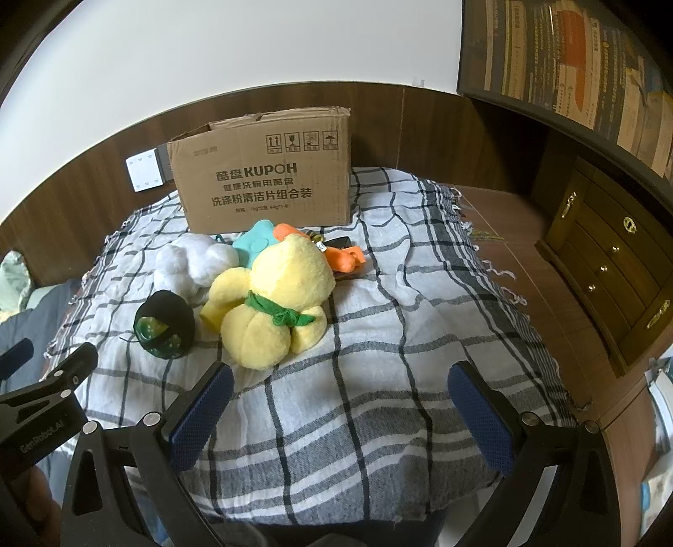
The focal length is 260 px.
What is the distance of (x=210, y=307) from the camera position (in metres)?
0.215

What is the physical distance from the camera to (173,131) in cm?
36.4

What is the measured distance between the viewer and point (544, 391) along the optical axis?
0.554 feet

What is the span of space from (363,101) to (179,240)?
38.8 cm

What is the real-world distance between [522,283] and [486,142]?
0.353 metres

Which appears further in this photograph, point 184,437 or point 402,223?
point 402,223

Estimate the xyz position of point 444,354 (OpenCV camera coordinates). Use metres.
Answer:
(0.091, 0.057, 0.207)

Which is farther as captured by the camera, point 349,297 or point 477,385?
point 349,297

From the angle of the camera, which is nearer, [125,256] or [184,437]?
[184,437]

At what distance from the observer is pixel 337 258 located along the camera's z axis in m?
0.235

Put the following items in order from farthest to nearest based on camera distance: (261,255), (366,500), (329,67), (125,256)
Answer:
1. (329,67)
2. (125,256)
3. (261,255)
4. (366,500)

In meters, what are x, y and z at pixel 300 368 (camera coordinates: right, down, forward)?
(-0.031, 0.062, 0.195)

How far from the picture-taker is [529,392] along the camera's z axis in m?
0.173

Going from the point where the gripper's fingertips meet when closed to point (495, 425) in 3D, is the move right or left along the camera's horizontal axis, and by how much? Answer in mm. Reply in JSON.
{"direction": "right", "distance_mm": 47}

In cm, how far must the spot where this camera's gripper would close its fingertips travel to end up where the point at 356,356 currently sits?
8.3

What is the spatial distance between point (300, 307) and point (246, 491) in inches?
5.94

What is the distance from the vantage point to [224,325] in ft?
0.633

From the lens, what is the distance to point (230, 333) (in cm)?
18.5

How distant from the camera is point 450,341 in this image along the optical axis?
212 millimetres

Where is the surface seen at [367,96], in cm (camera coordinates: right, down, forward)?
(5.1, -35.0, 37.6)

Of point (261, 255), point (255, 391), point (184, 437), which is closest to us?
point (184, 437)

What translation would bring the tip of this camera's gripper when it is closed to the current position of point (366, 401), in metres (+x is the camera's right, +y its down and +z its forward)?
(0.019, 0.049, 0.056)

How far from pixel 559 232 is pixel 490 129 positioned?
0.926 feet

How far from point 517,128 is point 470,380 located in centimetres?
62.3

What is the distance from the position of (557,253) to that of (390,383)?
1.187 feet

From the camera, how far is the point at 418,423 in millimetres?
169

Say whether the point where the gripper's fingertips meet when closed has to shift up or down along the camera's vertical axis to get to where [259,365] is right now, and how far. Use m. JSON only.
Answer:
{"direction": "down", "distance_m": 0.021}
